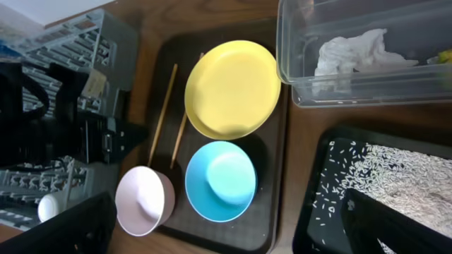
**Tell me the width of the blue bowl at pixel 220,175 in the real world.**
I'd put it at 11.3 cm.

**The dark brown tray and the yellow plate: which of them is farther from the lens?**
Farther: the yellow plate

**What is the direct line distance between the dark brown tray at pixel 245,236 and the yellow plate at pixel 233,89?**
Just about 24.6 cm.

